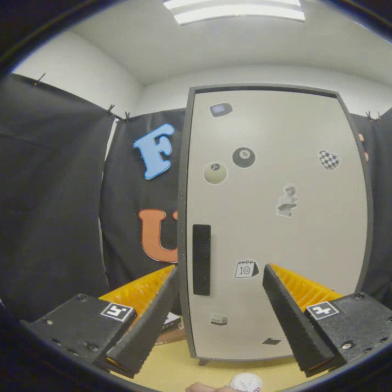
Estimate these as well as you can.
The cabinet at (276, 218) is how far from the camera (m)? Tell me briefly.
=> The range from the camera to the cabinet at (276, 218) is 0.288 metres.
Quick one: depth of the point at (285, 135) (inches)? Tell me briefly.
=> Looking through the camera, the point at (285, 135) is about 11.8 inches away.
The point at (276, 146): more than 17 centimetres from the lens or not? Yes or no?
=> yes
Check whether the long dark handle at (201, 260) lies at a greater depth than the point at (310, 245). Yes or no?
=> yes
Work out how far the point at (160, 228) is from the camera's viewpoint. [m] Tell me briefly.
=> The point at (160, 228) appears at a camera distance of 0.838 metres.
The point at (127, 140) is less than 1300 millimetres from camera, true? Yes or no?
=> yes
